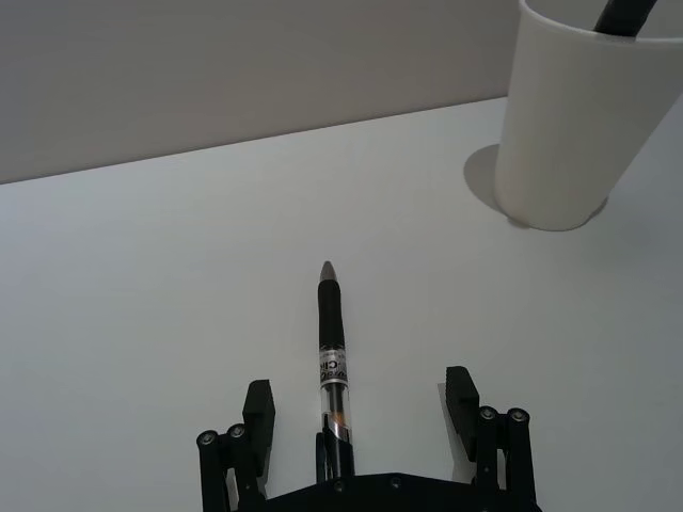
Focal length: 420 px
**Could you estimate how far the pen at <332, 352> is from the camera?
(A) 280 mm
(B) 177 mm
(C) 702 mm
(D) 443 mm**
(B) 177 mm

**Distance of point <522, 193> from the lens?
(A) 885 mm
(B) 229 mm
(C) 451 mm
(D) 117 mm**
(B) 229 mm

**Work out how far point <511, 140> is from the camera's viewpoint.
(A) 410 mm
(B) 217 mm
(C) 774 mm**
(B) 217 mm

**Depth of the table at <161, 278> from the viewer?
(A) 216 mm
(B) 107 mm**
(A) 216 mm

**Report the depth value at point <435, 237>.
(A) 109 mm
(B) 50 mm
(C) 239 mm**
(C) 239 mm

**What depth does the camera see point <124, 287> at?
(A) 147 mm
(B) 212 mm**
(B) 212 mm

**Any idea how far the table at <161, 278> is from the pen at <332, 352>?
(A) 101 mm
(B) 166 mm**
(A) 101 mm

